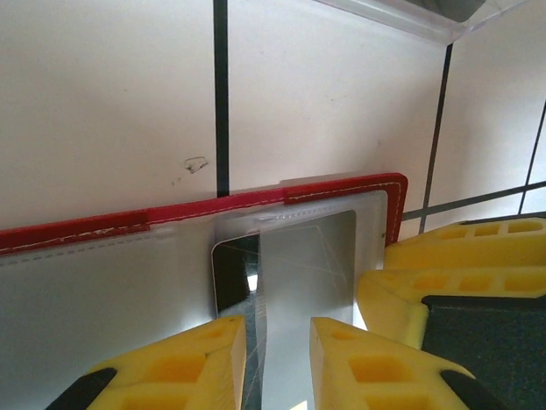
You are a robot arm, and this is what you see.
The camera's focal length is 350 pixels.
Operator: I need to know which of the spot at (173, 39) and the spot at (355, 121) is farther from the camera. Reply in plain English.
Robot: Between the spot at (355, 121) and the spot at (173, 39), the one that lies farther from the camera is the spot at (355, 121).
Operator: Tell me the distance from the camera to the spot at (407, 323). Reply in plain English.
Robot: Relative to the camera, the spot at (407, 323) sits at a depth of 9.7cm.
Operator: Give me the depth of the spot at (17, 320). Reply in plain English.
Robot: In this image, the depth of the spot at (17, 320) is roughly 7.6cm.
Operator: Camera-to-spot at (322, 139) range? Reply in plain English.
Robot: Relative to the camera, the spot at (322, 139) sits at a depth of 11.6cm.
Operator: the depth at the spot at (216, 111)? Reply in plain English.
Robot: Measured from the camera, the spot at (216, 111) is 9.5cm away.
